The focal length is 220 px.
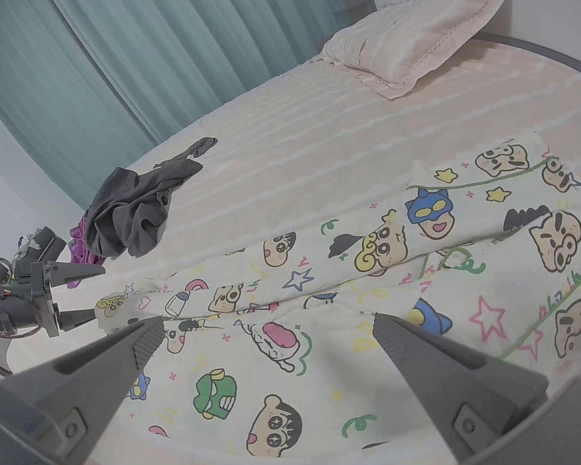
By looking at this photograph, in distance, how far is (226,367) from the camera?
0.563ft

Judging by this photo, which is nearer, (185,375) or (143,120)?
(185,375)

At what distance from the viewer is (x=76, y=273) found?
0.187m

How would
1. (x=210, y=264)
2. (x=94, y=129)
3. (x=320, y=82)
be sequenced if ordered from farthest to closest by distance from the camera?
(x=94, y=129) → (x=320, y=82) → (x=210, y=264)

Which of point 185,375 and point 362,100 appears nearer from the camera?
point 185,375

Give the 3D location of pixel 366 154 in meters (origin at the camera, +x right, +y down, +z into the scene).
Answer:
(0.106, -0.105, 0.288)

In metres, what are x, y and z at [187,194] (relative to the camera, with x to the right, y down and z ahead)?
(-0.233, -0.084, 0.462)

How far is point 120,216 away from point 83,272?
10.74 inches

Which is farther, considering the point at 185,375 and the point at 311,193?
the point at 311,193

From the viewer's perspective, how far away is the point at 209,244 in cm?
30.6

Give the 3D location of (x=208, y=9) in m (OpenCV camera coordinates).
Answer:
(-0.464, -1.358, 0.887)

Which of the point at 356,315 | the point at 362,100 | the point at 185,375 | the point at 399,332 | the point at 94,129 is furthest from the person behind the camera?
the point at 94,129

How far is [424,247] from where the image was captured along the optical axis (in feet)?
0.529

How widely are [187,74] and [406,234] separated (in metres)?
1.655

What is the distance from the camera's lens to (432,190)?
18.5 cm

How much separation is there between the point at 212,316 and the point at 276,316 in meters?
0.083

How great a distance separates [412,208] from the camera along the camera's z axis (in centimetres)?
18.4

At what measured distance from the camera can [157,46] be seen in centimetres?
99.0

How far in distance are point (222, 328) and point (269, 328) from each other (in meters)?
0.052

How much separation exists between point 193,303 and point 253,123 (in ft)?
1.772

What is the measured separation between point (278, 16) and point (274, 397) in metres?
1.688

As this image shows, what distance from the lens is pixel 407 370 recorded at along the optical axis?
76 mm

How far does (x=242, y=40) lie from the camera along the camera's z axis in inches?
42.09
